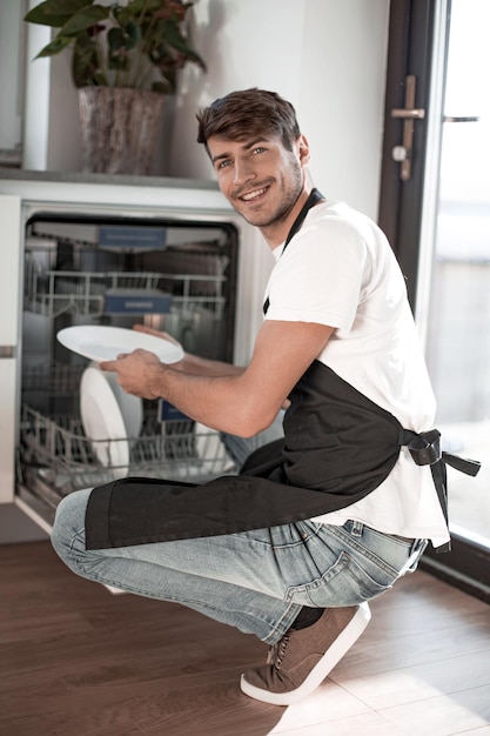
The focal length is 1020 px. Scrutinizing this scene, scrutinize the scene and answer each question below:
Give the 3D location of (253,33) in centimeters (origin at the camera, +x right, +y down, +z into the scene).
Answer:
(2, -92, 279)

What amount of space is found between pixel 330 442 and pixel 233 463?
79cm

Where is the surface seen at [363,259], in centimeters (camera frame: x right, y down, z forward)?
(20, -18, 169)

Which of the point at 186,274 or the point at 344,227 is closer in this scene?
the point at 344,227

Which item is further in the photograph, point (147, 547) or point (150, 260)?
point (150, 260)

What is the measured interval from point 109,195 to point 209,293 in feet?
1.50

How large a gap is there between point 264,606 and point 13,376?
3.12ft

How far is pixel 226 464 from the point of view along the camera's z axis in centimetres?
260

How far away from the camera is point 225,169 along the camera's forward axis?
1909 millimetres

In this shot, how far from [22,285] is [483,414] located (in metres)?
1.19

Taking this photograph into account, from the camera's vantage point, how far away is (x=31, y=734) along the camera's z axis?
1.74 metres

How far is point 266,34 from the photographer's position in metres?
2.75

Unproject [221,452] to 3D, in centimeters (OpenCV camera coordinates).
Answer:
(-6, 22, 268)

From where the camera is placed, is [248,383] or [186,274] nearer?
[248,383]

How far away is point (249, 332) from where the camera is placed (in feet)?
9.17

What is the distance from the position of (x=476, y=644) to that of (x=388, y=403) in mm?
761

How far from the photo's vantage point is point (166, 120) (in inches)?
128

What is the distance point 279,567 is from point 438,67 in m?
1.46

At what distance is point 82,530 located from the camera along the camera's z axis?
186cm

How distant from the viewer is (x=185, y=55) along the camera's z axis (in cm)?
297

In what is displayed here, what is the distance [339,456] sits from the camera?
1.78 meters
